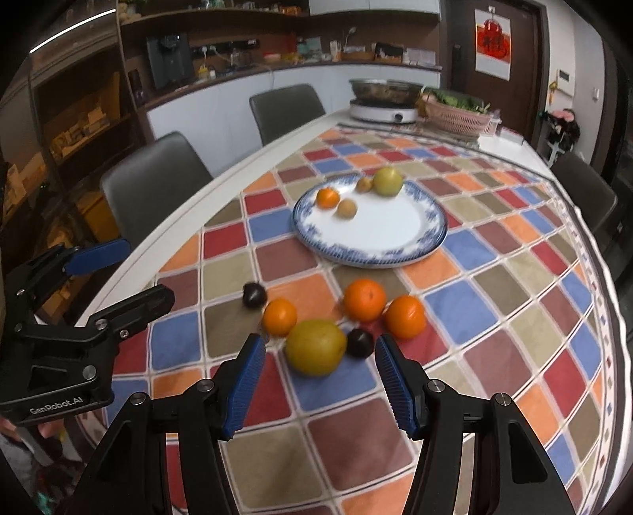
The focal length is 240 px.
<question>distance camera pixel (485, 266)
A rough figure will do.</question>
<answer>About 26 centimeters.</answer>
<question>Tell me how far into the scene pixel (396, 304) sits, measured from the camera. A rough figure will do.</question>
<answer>About 20 centimeters.</answer>
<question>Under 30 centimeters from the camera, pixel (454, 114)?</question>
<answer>Nope.</answer>
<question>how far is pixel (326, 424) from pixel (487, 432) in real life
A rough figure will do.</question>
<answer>About 14 centimeters.</answer>
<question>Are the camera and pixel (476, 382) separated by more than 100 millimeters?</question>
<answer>Yep.</answer>
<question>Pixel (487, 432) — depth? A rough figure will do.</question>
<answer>About 5 centimeters.</answer>
